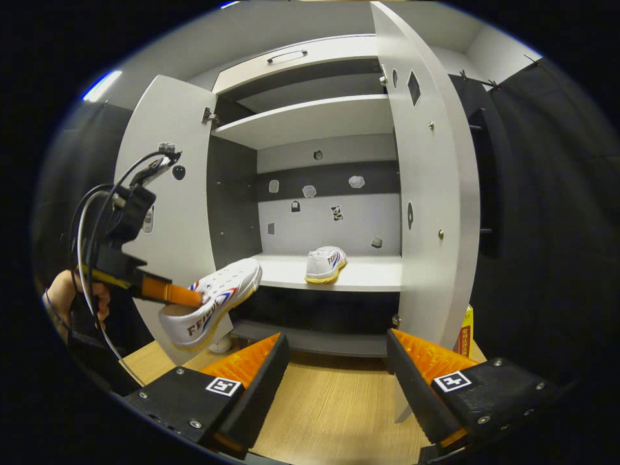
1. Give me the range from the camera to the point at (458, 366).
6.5 cm
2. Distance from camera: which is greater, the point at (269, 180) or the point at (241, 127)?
The point at (269, 180)
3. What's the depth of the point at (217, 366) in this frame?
9.0 cm
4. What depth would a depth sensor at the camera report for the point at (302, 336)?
48.3 cm
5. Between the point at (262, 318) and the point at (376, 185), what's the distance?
60.9 cm
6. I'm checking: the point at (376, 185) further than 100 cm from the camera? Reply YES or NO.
NO
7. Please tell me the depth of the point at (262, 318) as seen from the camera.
59.2 cm
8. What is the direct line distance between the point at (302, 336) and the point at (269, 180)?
59.3 cm
